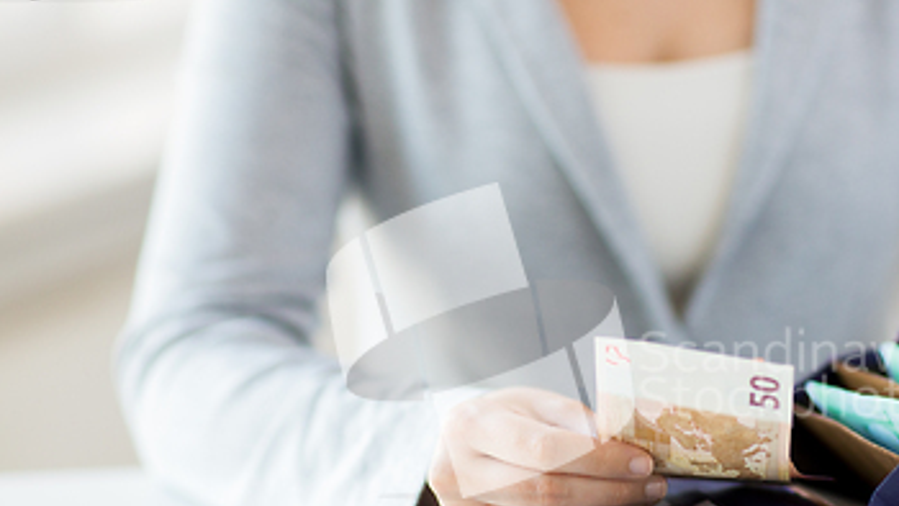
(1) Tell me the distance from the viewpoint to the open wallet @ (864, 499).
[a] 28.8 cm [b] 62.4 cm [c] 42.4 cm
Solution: [b] 62.4 cm
